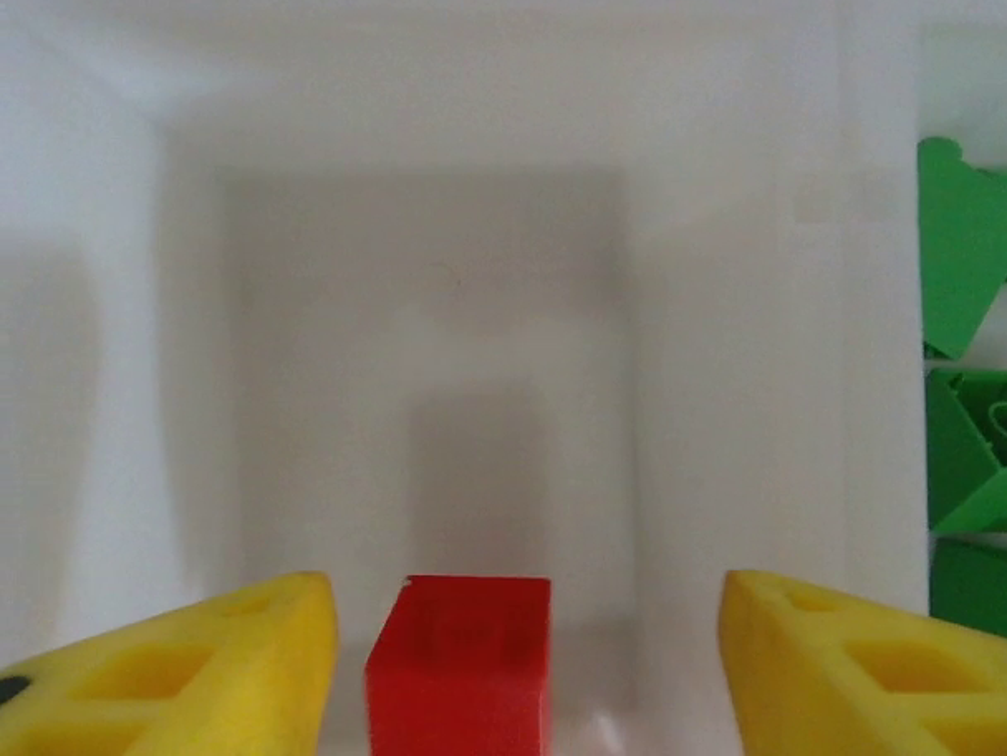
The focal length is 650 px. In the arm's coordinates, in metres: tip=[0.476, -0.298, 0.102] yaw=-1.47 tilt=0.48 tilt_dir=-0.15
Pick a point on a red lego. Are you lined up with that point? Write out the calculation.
Red lego: pixel (451, 693)
Going straight down, the gripper lands at: (486, 500)
Gap right in the image: about -0.011 m
Gap up in the image: about -0.015 m
Image right, in the arm's axes = (cos(yaw), sin(yaw)) = (cos(-1.47), sin(-1.47)) = (0.101, -0.995)
Image up, in the arm's axes = (-sin(yaw), cos(yaw)) = (0.995, 0.101)
Move = gap right * image right + gap up * image up = -0.011 * (0.101, -0.995) + (-0.015) * (0.995, 0.101) = (-0.016, 0.009) m
New position = tip + move = (0.476, -0.298) + (-0.016, 0.009) = (0.460, -0.289) m
Distance to move = sqrt((-0.016)^2 + 0.009^2) = 0.018 m
Lined up (within 0.02 m)? 0.018 < 0.02, so yes
